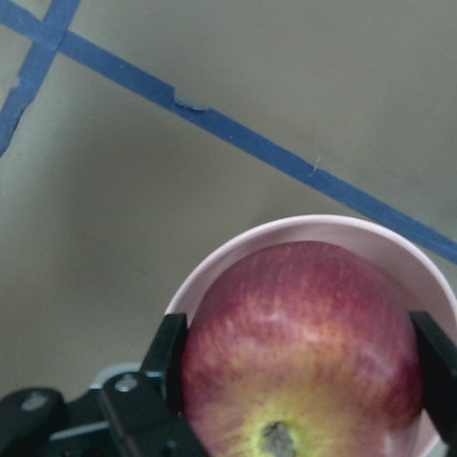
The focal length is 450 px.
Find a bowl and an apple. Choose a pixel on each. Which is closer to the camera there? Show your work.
Bowl: pixel (427, 292), depth ~ 22.1 cm
Apple: pixel (300, 364), depth ~ 11.7 cm
Compare the depths: 11.7 < 22.1
Closer to the camera: apple
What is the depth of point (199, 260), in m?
0.21
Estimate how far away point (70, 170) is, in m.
0.19
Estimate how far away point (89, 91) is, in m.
0.19
